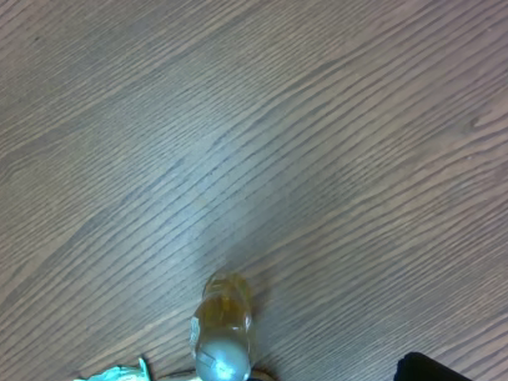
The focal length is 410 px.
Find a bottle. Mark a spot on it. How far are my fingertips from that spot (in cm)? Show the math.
Where the fingertips would meet: at (201, 372), depth ≈ 9.5 cm
Bottle: at (221, 341), depth ≈ 23.0 cm
Ahead = object depth - fingertip depth = 23.0 - 9.5 = 13.5 cm
Right of the fingertips ≈ 1.1 cm
Down from the fingertips ≈ 3.2 cm
Straight-line distance = sqrt(ahead^2 + right^2 + down^2) = sqrt(13.5^2 + 1.1^2 + 3.2^2) = 13.9 cm
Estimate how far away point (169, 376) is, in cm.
39.8
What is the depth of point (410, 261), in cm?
37.6
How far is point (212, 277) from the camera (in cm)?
39.3
